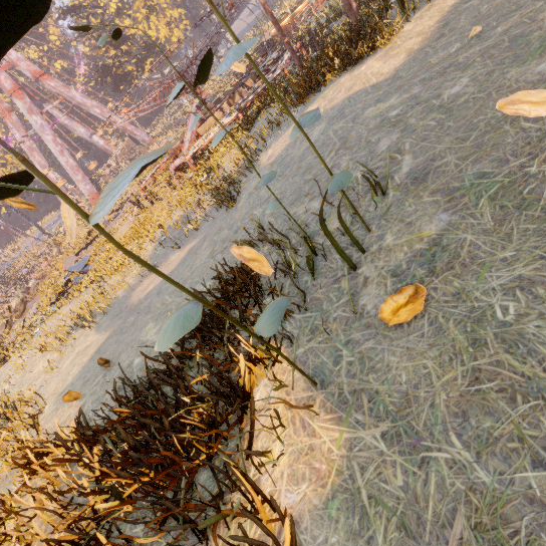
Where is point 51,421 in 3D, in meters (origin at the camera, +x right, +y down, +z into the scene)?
(-3.44, 2.32, 5.10)

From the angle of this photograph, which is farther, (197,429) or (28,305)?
(28,305)

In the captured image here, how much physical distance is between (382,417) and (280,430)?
0.75 m

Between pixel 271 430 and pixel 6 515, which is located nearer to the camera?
pixel 271 430

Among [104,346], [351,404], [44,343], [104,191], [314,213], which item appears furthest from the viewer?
[44,343]

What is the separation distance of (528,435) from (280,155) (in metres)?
6.64

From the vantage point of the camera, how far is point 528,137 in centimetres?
247

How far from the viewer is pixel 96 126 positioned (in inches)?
2767

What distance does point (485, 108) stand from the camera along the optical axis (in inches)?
121

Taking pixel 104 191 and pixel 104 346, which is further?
pixel 104 346

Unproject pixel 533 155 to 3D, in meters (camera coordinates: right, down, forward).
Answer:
(1.93, -0.87, 2.32)

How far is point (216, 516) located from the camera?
1856mm

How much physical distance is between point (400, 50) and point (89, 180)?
2021 inches

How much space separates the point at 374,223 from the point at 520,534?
2367 mm

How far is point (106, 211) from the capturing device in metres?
1.24

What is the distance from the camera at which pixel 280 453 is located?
2.09 m

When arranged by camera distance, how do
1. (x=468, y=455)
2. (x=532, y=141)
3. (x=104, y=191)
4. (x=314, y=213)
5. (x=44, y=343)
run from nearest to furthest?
(x=104, y=191)
(x=468, y=455)
(x=532, y=141)
(x=314, y=213)
(x=44, y=343)

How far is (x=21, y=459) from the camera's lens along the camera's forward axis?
3.97 m

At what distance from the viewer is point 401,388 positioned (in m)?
1.84

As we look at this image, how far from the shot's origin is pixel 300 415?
85.6 inches

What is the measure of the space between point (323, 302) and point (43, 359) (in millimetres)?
8391

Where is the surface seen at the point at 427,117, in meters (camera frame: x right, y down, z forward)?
(1.81, -1.81, 3.72)

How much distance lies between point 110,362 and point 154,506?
3.35 m
